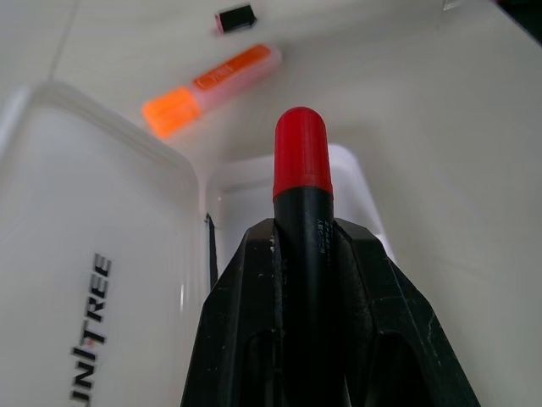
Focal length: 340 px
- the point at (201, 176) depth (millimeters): 215
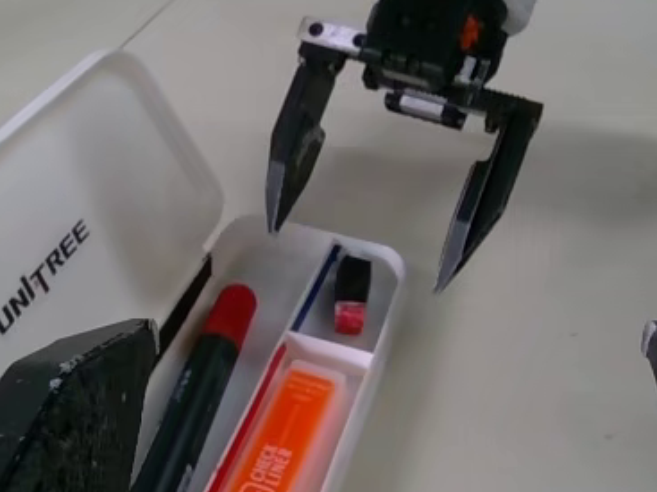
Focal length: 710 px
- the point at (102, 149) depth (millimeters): 274
